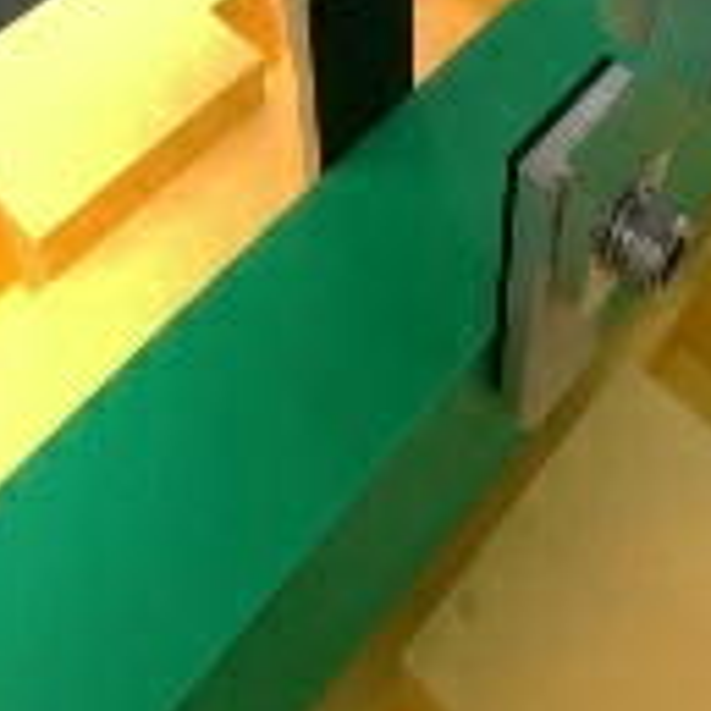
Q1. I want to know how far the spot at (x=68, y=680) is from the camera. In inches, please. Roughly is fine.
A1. 4 in.

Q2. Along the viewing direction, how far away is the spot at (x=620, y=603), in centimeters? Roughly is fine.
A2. 15 cm.

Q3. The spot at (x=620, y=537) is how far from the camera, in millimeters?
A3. 156 mm.

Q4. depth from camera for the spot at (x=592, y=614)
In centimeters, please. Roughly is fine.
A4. 15 cm.

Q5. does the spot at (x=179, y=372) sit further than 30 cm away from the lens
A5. No.

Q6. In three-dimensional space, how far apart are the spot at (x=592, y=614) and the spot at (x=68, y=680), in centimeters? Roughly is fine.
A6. 9 cm.

